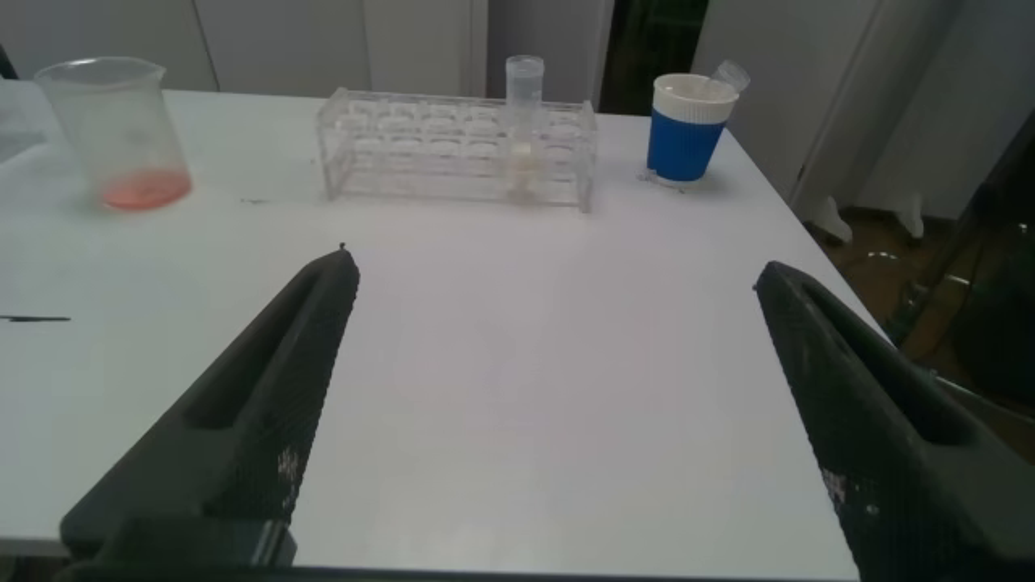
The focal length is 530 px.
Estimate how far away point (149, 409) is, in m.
0.295
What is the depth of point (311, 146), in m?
0.554
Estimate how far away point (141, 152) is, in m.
0.421
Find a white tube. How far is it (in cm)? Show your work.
Position in the image: (523, 122)
Edge pixels: (523, 202), (525, 55)
Size in the image = √((525 - 523)² + (202 - 55)²) = 147 px
Real size ≈ 12.4 cm
Depth = focal length × real size / size in the image = 530 × 12.4 / 147 = 44.7 cm
